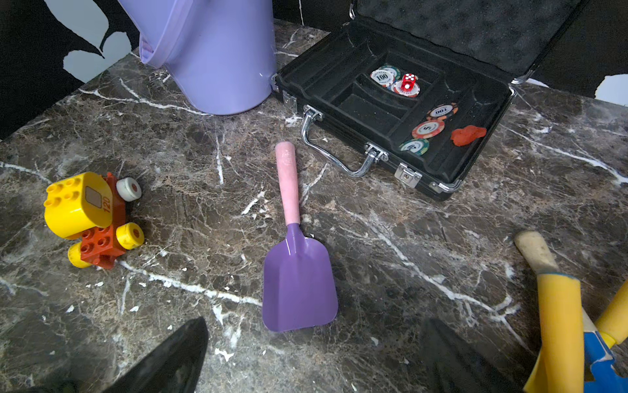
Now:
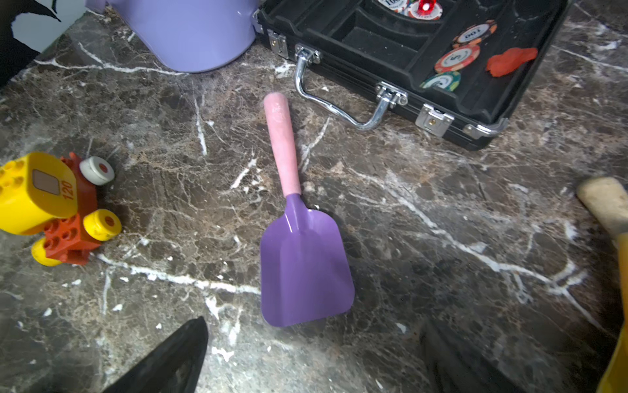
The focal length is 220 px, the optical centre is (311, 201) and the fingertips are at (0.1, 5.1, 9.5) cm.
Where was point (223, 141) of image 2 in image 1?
[238, 174]
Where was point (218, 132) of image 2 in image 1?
[234, 166]
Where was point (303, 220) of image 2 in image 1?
[300, 246]
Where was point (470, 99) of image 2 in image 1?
[437, 161]
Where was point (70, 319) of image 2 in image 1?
[90, 316]
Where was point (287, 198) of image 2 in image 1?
[288, 226]
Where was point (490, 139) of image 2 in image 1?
[451, 194]
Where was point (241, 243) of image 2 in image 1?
[246, 261]
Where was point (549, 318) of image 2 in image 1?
[490, 340]
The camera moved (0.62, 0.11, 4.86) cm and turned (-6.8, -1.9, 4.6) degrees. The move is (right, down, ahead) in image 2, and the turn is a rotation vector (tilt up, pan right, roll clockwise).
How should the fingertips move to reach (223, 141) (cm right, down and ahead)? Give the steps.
Match in image 1: (238, 174)
Lens distortion: small
Without the rotation = (238, 174) rotated by (6.8, 1.9, -4.6) degrees = (242, 153)
Parallax in x = 242 − 223 = 19 px
Pixels from centre = 242 − 311 = -69 px
Depth = (focal length × move right − pixels from centre × move ahead) / parallax = (220 × 0.62 − (-69) × 4.86) / 19 = (136.4 − (-335.34)) / 19 = 471.74 / 19 = 24.8 cm
Right of the camera ≈ -9.9 cm
Down from the camera ≈ -6.3 cm
From the fingertips = (right, down, depth) − fingertips = (-9.9, -6.3, 24.8) − (0.1, 5.1, 9.5) = (-10.0, -11.4, 15.3) cm
If I closed now, would that point be between the fingertips? no
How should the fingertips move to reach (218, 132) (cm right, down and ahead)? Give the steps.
Match in image 1: (234, 166)
Lens distortion: small
Without the rotation = (234, 166) rotated by (6.8, 1.9, -4.6) degrees = (237, 145)
Parallax in x = 237 − 218 = 19 px
Pixels from centre = 237 − 311 = -74 px
Depth = (focal length × move right − pixels from centre × move ahead) / parallax = (220 × 0.62 − (-74) × 4.86) / 19 = (136.4 − (-359.64)) / 19 = 496.04 / 19 = 26.1 cm
Right of the camera ≈ -11.0 cm
Down from the camera ≈ -7.6 cm
From the fingertips = (right, down, depth) − fingertips = (-11.0, -7.6, 26.1) − (0.1, 5.1, 9.5) = (-11.1, -12.7, 16.6) cm
If I closed now, would that point be between the fingertips? no
